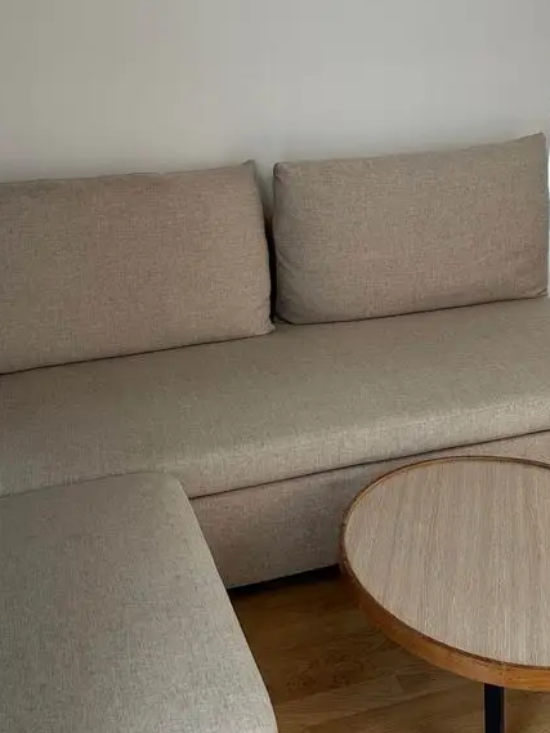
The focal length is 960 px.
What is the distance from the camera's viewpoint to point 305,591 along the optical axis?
2.08 m

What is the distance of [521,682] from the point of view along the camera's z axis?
1.35 meters

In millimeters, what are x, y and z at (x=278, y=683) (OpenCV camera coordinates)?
(8, 588, 1825)

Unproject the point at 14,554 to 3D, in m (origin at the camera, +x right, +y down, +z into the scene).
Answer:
(-0.41, 0.29, 1.53)

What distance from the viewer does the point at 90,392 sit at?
2033 millimetres

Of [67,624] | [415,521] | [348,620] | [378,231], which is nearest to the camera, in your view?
[67,624]

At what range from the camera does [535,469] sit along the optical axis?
183 cm

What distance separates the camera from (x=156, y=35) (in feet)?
7.50

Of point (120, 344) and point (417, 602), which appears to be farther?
point (120, 344)

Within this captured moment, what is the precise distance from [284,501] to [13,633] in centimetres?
70

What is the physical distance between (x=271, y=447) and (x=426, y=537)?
382 mm

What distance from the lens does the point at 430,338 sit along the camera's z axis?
2.29m

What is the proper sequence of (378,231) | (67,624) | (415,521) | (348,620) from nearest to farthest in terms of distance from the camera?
(67,624) → (415,521) → (348,620) → (378,231)

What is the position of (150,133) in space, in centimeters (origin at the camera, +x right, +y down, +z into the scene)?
(-31, -58, 238)

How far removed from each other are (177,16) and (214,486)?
116 cm

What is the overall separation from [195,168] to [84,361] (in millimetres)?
605

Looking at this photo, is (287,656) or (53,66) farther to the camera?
(53,66)

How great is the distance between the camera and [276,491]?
1930 millimetres

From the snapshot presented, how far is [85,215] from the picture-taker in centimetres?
214

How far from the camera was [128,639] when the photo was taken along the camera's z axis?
1.34 m

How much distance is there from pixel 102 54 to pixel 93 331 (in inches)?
26.7

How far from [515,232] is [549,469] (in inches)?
33.3
